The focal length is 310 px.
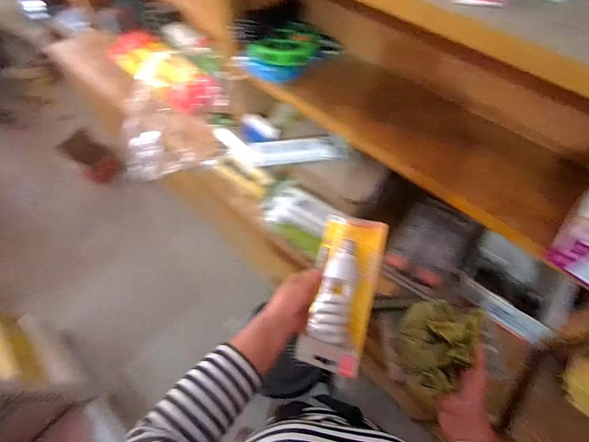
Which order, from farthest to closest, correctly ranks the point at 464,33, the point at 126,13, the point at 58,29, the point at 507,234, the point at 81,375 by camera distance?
1. the point at 58,29
2. the point at 126,13
3. the point at 81,375
4. the point at 507,234
5. the point at 464,33

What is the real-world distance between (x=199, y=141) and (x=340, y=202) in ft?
1.897

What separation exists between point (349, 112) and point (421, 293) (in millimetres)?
503

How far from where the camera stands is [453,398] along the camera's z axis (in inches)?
15.88

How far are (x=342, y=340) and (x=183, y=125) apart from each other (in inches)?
37.64

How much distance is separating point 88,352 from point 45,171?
1.175 metres

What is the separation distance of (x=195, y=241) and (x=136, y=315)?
0.424 m

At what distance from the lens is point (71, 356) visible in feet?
4.174

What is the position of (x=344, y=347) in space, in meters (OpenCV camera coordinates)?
(0.072, 0.183, 0.435)

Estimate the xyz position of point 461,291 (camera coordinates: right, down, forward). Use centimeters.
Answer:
(39.8, 17.0, 72.1)

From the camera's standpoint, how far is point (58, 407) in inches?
40.14

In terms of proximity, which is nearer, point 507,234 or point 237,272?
point 507,234

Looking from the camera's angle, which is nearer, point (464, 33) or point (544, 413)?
point (464, 33)

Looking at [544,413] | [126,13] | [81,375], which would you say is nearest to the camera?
[544,413]

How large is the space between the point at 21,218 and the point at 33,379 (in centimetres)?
109.9

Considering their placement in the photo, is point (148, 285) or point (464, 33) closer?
point (464, 33)

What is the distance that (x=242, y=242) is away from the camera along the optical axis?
140.1 centimetres

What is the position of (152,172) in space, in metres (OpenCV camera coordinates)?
(-0.470, -0.156, 1.037)

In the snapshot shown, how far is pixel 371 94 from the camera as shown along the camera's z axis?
81.8cm

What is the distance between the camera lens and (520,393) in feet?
2.068

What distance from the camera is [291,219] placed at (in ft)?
2.707

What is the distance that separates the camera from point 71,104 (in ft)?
6.325

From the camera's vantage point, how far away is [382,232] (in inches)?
18.52
